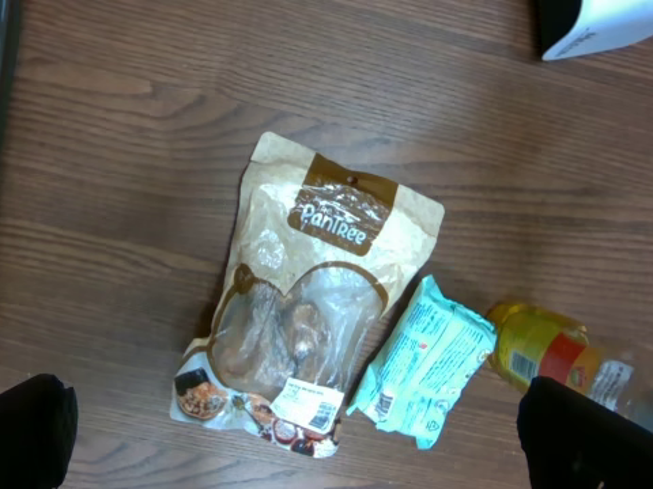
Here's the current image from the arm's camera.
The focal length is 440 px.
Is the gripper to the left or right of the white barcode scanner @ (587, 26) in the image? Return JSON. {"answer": "left"}
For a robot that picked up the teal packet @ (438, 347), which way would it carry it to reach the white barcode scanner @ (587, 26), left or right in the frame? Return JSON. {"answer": "right"}
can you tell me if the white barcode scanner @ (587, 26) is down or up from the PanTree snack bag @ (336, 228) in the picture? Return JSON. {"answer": "up"}
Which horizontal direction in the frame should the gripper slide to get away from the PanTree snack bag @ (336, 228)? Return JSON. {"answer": "left"}
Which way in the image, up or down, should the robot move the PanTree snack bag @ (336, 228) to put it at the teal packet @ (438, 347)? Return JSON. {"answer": "down"}
